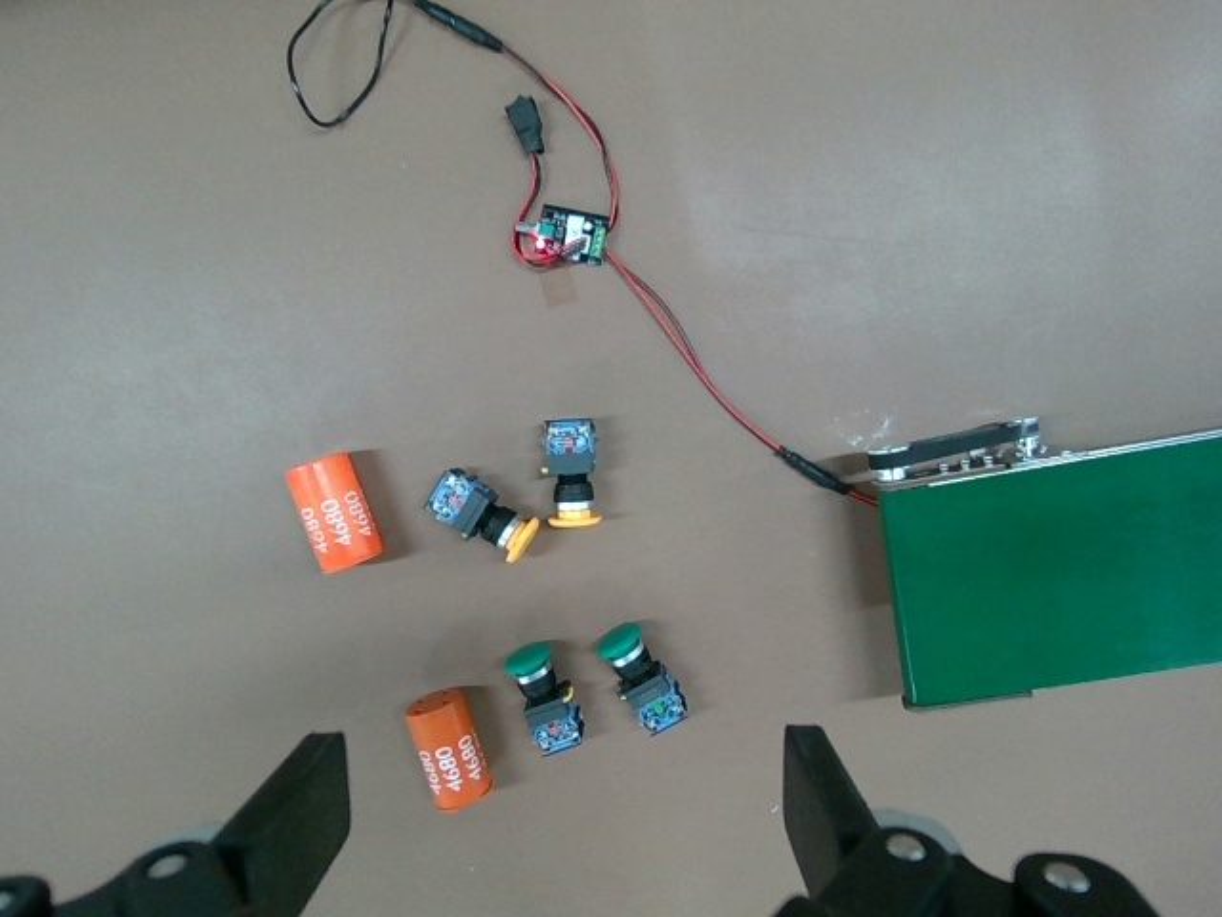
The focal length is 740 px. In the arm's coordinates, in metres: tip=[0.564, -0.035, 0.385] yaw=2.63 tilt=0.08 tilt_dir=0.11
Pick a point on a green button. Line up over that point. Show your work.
Green button: pixel (621, 640)
Going straight down, the gripper lands at: (636, 480)
Error right in the picture ≈ -0.011 m
Error up in the picture ≈ -0.115 m
Picture right, in the arm's axes = (cos(yaw), sin(yaw)) = (cos(2.63), sin(2.63)) = (-0.872, 0.490)
Picture up, in the arm's axes = (-sin(yaw), cos(yaw)) = (-0.490, -0.872)
Move = error right × picture right + error up × picture up = -0.011 × (-0.872, 0.490) + (-0.115) × (-0.490, -0.872) = (0.066, 0.095) m
New position = tip + move = (0.564, -0.035) + (0.066, 0.095) = (0.630, 0.060) m
Distance to move = √(0.066² + 0.095²) = 0.116 m
Lined up before moving (within 0.02 m)? 0.116 ≥ 0.02, so no
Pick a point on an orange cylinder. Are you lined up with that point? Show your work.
Orange cylinder: pixel (440, 717)
Going straight down, the gripper lands at: (636, 480)
Error right in the picture ≈ -0.146 m
Error up in the picture ≈ -0.170 m
Picture right, in the arm's axes = (cos(yaw), sin(yaw)) = (cos(2.63), sin(2.63)) = (-0.872, 0.490)
Picture up, in the arm's axes = (-sin(yaw), cos(yaw)) = (-0.490, -0.872)
Move = error right × picture right + error up × picture up = -0.146 × (-0.872, 0.490) + (-0.170) × (-0.490, -0.872) = (0.211, 0.077) m
New position = tip + move = (0.564, -0.035) + (0.211, 0.077) = (0.775, 0.042) m
Distance to move = √(0.211² + 0.077²) = 0.225 m
Lined up (within 0.02 m)? 0.225 ≥ 0.02, so no
